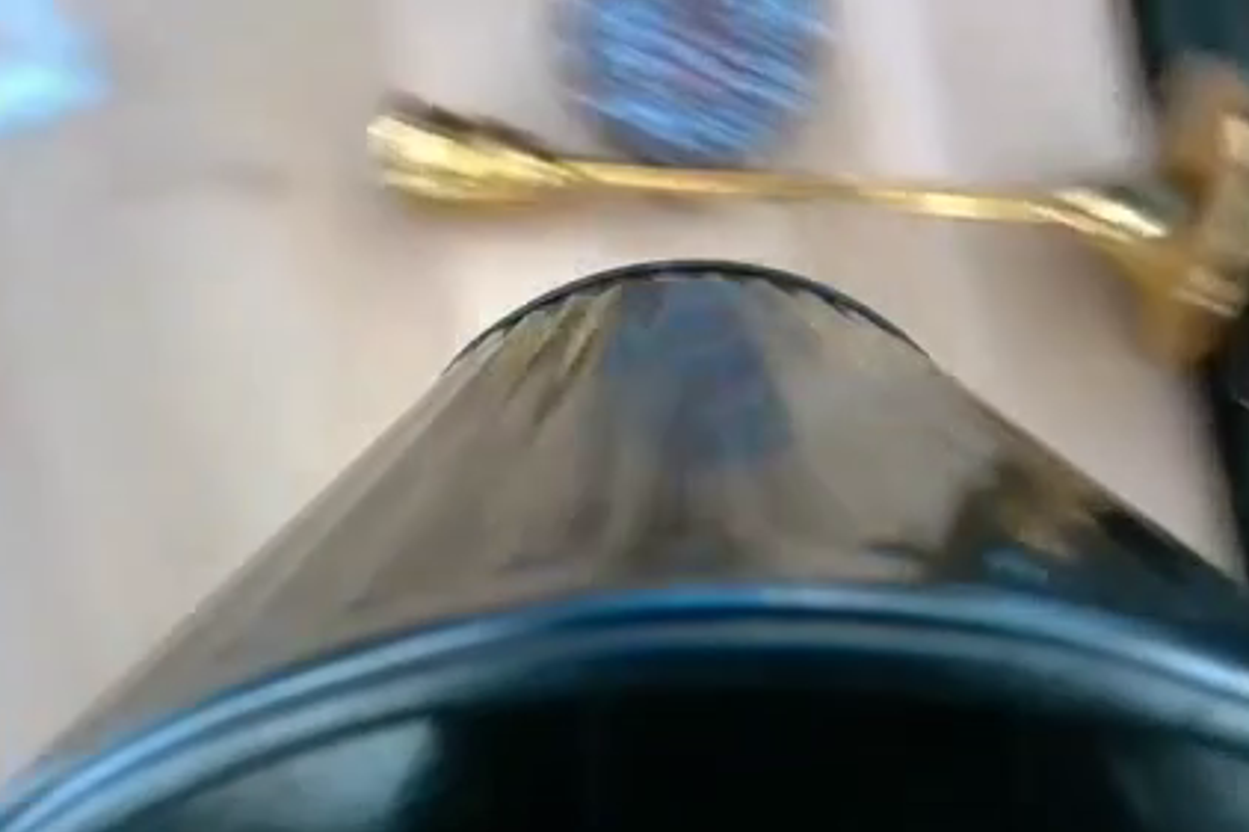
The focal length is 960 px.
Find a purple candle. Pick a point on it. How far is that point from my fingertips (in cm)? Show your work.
Where the fingertips would meet: pixel (672, 707), depth: about 11.0 cm
Purple candle: pixel (694, 57), depth: about 26.6 cm
Forward = object depth - fingertip depth = 26.6 - 11.0 = 15.6 cm
Right of the fingertips: about 2.1 cm
Down from the fingertips: about -15.4 cm
Distance = sqrt(forward^2 + right^2 + down^2) = sqrt(15.6^2 + 2.1^2 + (-15.4)^2) = 22.0 cm
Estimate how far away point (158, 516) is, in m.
0.31
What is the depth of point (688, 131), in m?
0.28
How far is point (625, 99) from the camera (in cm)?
27.6
